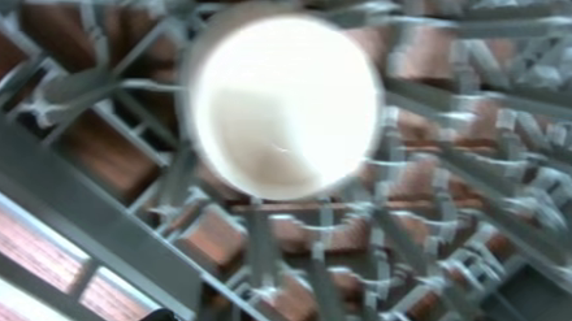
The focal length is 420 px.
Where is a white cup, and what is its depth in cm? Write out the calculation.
Location: (285, 103)
Edges: (240, 191), (318, 17)
Size in pixels = √((318 - 240)² + (191 - 17)²) = 191 px
Physical size ≈ 5.6 cm
Depth = focal length · physical size / size in pixels = 420 · 5.6 / 191 = 12.3 cm
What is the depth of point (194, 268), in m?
0.239
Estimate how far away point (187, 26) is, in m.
0.199
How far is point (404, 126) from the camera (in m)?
0.250
